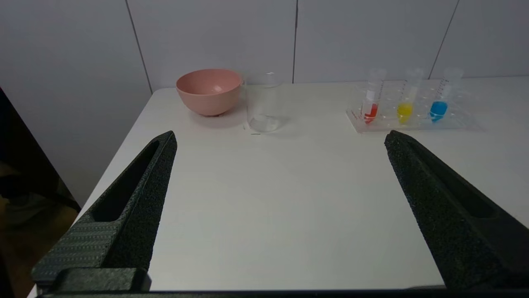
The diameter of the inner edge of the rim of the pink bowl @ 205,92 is 14 cm.
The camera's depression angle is 40°.
